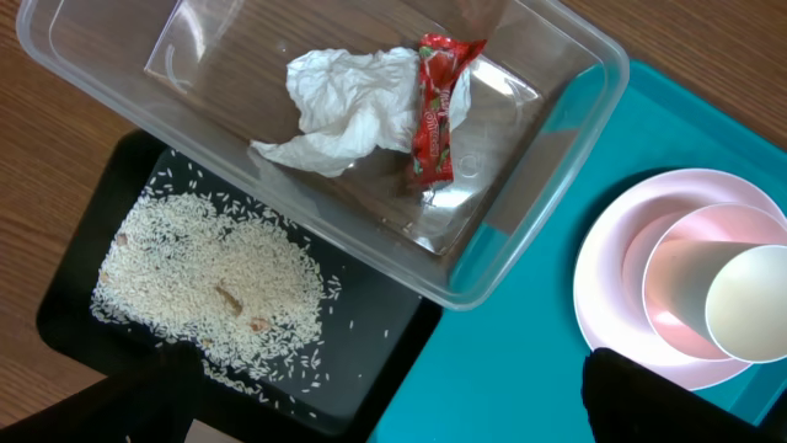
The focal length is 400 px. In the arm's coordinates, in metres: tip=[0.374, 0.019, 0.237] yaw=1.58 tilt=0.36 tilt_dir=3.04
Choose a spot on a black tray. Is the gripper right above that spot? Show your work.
Black tray: pixel (384, 308)
Going straight down, the gripper lands at: (383, 251)
Gap right in the image ~ 0.001 m
Gap up in the image ~ -0.064 m
Image right, in the arm's axes = (cos(yaw), sin(yaw)) = (cos(1.58), sin(1.58)) = (-0.009, 1.000)
Image up, in the arm's axes = (-sin(yaw), cos(yaw)) = (-1.000, -0.009)
Move = gap right * image right + gap up * image up = 0.001 * (-0.009, 1.000) + (-0.064) * (-1.000, -0.009) = (0.064, 0.002) m
Target = tip + move = (0.374, 0.019) + (0.064, 0.002) = (0.438, 0.021) m
Distance to move = sqrt(0.064**2 + 0.002**2) = 0.064 m
Lined up (within 0.02 m)? 0.064 >= 0.02, so no
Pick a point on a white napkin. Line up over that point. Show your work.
White napkin: pixel (353, 91)
Going straight down, the gripper lands at: (383, 251)
Gap right in the image ~ -0.022 m
Gap up in the image ~ 0.106 m
Image right, in the arm's axes = (cos(yaw), sin(yaw)) = (cos(1.58), sin(1.58)) = (-0.009, 1.000)
Image up, in the arm's axes = (-sin(yaw), cos(yaw)) = (-1.000, -0.009)
Move = gap right * image right + gap up * image up = -0.022 * (-0.009, 1.000) + 0.106 * (-1.000, -0.009) = (-0.106, -0.023) m
Target = tip + move = (0.374, 0.019) + (-0.106, -0.023) = (0.268, -0.004) m
Distance to move = sqrt((-0.106)**2 + (-0.023)**2) = 0.108 m
Already lined up (within 0.02 m)? 0.108 >= 0.02, so no
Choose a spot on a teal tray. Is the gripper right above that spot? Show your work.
Teal tray: pixel (490, 388)
Going straight down, the gripper lands at: (383, 251)
Gap right in the image ~ 0.096 m
Gap up in the image ~ -0.138 m
Image right, in the arm's axes = (cos(yaw), sin(yaw)) = (cos(1.58), sin(1.58)) = (-0.009, 1.000)
Image up, in the arm's axes = (-sin(yaw), cos(yaw)) = (-1.000, -0.009)
Move = gap right * image right + gap up * image up = 0.096 * (-0.009, 1.000) + (-0.138) * (-1.000, -0.009) = (0.137, 0.097) m
Target = tip + move = (0.374, 0.019) + (0.137, 0.097) = (0.511, 0.116) m
Distance to move = sqrt(0.137**2 + 0.097**2) = 0.168 m
Lined up (within 0.02 m)? 0.168 >= 0.02, so no
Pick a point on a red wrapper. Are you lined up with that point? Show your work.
Red wrapper: pixel (449, 54)
Going straight down, the gripper lands at: (383, 251)
Gap right in the image ~ 0.049 m
Gap up in the image ~ 0.139 m
Image right, in the arm's axes = (cos(yaw), sin(yaw)) = (cos(1.58), sin(1.58)) = (-0.009, 1.000)
Image up, in the arm's axes = (-sin(yaw), cos(yaw)) = (-1.000, -0.009)
Move = gap right * image right + gap up * image up = 0.049 * (-0.009, 1.000) + 0.139 * (-1.000, -0.009) = (-0.139, 0.048) m
Target = tip + move = (0.374, 0.019) + (-0.139, 0.048) = (0.235, 0.067) m
Distance to move = sqrt((-0.139)**2 + 0.048**2) = 0.147 m
Lined up (within 0.02 m)? 0.147 >= 0.02, so no
